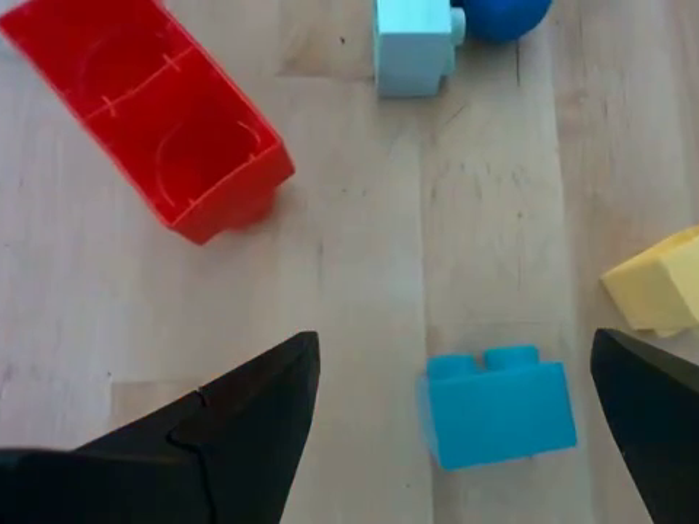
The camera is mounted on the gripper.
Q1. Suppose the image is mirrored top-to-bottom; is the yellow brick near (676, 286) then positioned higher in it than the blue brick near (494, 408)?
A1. no

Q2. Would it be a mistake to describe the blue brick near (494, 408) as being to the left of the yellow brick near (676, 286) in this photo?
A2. no

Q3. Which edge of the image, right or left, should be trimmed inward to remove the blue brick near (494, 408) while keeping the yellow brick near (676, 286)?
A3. left

